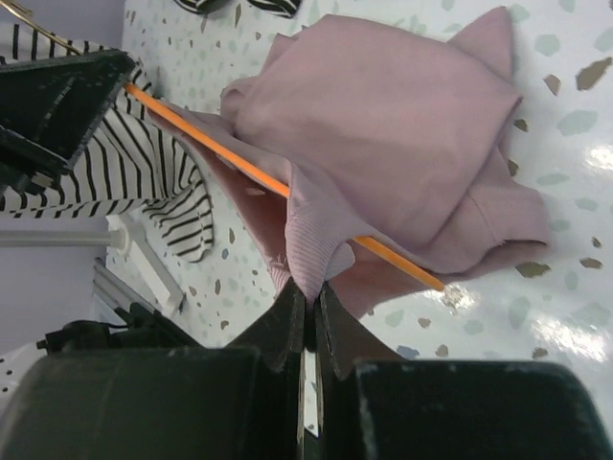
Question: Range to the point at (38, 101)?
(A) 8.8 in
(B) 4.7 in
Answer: A

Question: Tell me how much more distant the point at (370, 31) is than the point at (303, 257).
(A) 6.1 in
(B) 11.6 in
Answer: A

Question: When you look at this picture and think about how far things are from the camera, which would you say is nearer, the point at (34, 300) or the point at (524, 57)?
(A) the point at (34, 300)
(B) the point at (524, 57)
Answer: B

